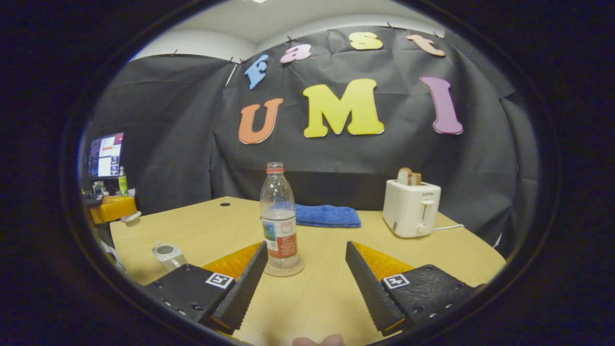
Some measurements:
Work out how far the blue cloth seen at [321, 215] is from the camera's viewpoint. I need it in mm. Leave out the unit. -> 520
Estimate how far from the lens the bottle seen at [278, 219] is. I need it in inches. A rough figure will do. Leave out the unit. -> 9
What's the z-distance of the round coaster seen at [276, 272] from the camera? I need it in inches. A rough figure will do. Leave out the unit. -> 9
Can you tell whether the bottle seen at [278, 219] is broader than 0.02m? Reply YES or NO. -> YES
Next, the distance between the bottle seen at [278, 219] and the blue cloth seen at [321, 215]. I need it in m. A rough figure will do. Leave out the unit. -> 0.31
